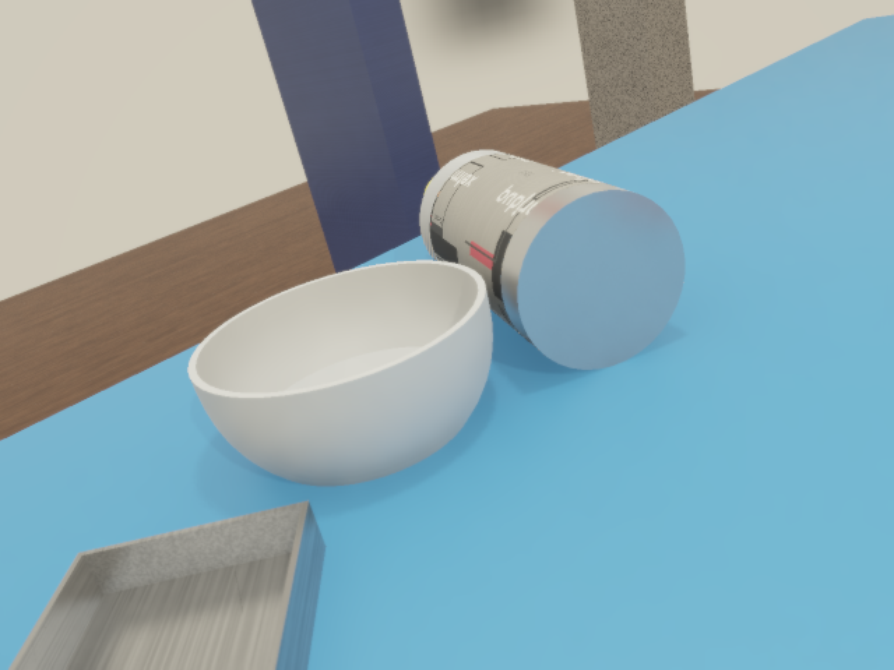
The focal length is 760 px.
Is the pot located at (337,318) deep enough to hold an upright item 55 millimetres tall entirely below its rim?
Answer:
Nope.
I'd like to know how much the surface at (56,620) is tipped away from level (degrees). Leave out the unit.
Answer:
90
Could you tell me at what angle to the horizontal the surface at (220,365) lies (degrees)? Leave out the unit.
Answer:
86
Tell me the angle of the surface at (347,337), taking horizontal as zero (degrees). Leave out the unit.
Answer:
69
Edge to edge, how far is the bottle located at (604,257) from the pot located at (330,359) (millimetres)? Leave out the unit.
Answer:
5
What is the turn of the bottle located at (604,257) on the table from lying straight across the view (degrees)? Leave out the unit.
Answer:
72
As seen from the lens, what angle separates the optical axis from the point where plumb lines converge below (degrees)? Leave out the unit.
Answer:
67
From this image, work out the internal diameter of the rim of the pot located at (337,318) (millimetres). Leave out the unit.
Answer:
98
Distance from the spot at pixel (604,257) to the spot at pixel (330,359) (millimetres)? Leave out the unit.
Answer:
119
